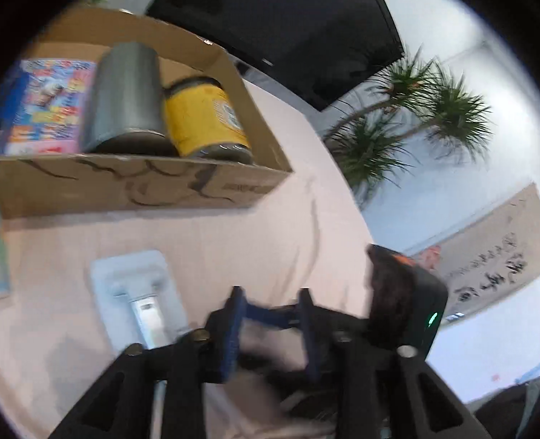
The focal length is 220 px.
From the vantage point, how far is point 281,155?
0.27 meters

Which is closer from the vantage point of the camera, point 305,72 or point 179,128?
point 179,128

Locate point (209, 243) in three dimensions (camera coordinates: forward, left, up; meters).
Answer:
(0.213, 0.060, -0.024)

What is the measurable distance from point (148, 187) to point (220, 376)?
0.14 m

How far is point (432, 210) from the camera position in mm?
1294

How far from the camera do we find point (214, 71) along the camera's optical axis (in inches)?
13.62

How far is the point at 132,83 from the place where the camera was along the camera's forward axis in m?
0.12

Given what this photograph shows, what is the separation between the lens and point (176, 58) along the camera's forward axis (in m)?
0.30

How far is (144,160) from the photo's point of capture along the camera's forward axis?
119mm

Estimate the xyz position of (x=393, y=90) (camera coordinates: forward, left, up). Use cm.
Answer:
(95.1, -69.2, 73.5)

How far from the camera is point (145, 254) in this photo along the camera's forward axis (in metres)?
0.16

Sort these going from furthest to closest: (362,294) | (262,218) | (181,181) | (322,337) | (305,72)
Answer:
(305,72), (362,294), (262,218), (181,181), (322,337)

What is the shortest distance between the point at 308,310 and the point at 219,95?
19.6 centimetres

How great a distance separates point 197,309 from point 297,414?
12.9cm

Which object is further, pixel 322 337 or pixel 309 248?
pixel 309 248

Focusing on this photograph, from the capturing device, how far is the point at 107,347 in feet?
0.34

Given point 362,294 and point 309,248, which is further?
point 362,294

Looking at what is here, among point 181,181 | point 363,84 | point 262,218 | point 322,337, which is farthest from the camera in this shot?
point 363,84

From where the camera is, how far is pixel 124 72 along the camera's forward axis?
0.389 feet

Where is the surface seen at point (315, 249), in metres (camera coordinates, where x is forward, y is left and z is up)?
(0.360, -0.076, -0.050)

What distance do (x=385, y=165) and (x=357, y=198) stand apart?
0.28 metres

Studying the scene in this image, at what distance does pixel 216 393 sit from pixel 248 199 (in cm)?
20.5

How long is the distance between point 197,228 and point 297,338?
0.558ft
